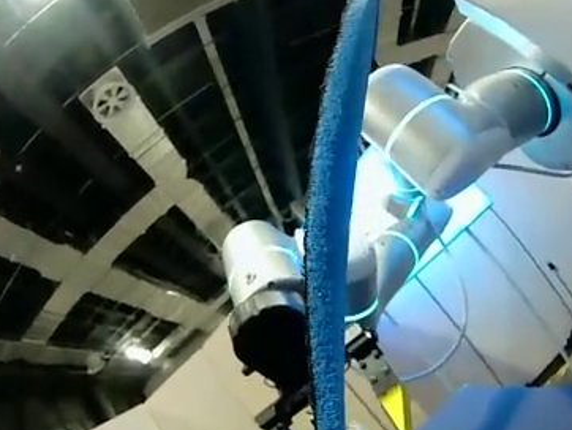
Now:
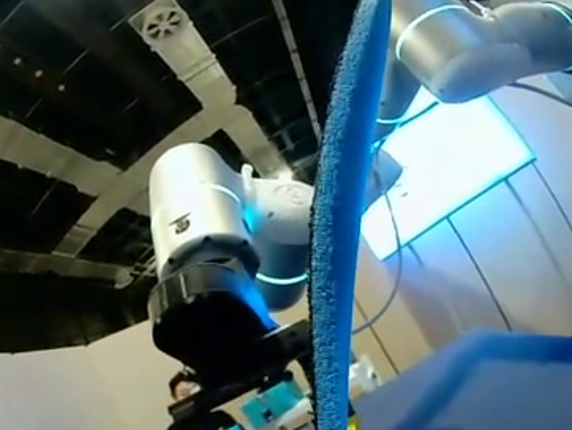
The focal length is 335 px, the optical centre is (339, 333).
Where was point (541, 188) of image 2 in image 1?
[501, 230]
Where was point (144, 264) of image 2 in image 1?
[114, 347]
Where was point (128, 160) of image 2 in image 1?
[87, 243]
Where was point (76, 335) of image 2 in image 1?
[54, 424]
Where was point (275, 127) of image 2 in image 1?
[227, 197]
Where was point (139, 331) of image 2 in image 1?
[121, 421]
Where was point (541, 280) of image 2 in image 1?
[512, 317]
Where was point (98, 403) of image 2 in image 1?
out of view
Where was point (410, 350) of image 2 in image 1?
hidden
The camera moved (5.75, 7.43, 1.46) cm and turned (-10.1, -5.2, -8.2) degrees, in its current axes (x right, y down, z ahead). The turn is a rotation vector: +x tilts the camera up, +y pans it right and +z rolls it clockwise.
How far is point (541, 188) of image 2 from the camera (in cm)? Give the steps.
Match in image 1: (501, 230)
Lens distortion: too large to triangulate
Depth ≈ 182.3 cm
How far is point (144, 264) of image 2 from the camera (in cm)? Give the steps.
Match in image 1: (114, 347)
Lens distortion: too large to triangulate
Depth ≈ 538.5 cm
